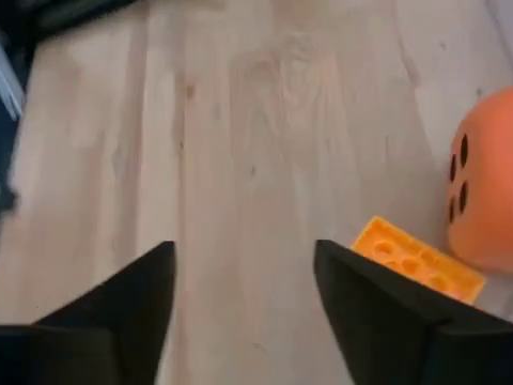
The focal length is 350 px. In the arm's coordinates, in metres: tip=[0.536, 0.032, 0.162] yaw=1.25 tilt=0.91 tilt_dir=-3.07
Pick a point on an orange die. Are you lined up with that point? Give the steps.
Orange die: at (507, 175)
Where the gripper would land if lowered vertically: (322, 310)
Error right in the picture ≈ 0.094 m
Error up in the picture ≈ 0.038 m
Picture right, in the arm's axes = (cos(yaw), sin(yaw)) = (cos(1.25), sin(1.25)) = (0.315, 0.949)
Picture up, in the arm's axes = (-sin(yaw), cos(yaw)) = (-0.949, 0.315)
Move = error right × picture right + error up × picture up = 0.094 × (0.315, 0.949) + 0.038 × (-0.949, 0.315) = (-0.006, 0.101) m
Goal = tip + move = (0.536, 0.032) + (-0.006, 0.101) = (0.530, 0.133) m
Length of the move = √((-0.006)² + 0.101²) = 0.101 m
Lined up (within 0.02 m)? 0.101 ≥ 0.02, so no
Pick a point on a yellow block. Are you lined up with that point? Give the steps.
Yellow block: at (418, 260)
Where the gripper would land if lowered vertically: (322, 310)
Error right in the picture ≈ 0.059 m
Error up in the picture ≈ 0.021 m
Picture right, in the arm's axes = (cos(yaw), sin(yaw)) = (cos(1.25), sin(1.25)) = (0.315, 0.949)
Picture up, in the arm's axes = (-sin(yaw), cos(yaw)) = (-0.949, 0.315)
Move = error right × picture right + error up × picture up = 0.059 × (0.315, 0.949) + 0.021 × (-0.949, 0.315) = (-0.001, 0.063) m
Goal = tip + move = (0.536, 0.032) + (-0.001, 0.063) = (0.535, 0.095) m
Length of the move = √((-0.001)² + 0.063²) = 0.063 m
Lined up (within 0.02 m)? 0.063 ≥ 0.02, so no
